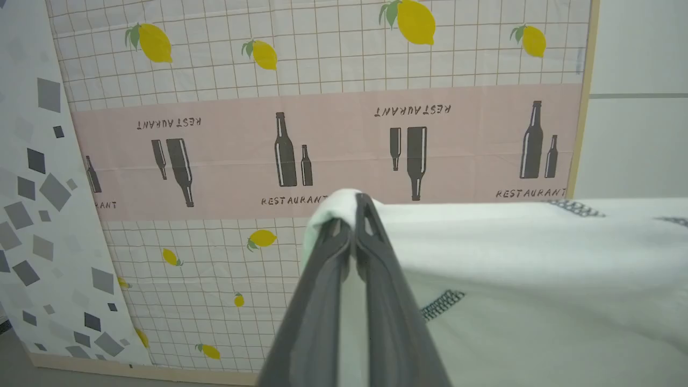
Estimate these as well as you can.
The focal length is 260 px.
How far is pixel x=518, y=145 to the backdrop @ x=322, y=151? In metres, please. 0.475
How far is pixel x=373, y=65 to pixel x=310, y=71? In metres, please. 0.146
How far is pixel x=492, y=173 to pixel x=596, y=172? In metres, please. 0.300
How far is pixel x=279, y=86 to pixel x=101, y=256? In metres, please. 0.750
the depth at pixel x=310, y=71? In metres, please. 0.611
If I'm looking through this camera, how far away is pixel x=373, y=65? In metres, please. 0.602
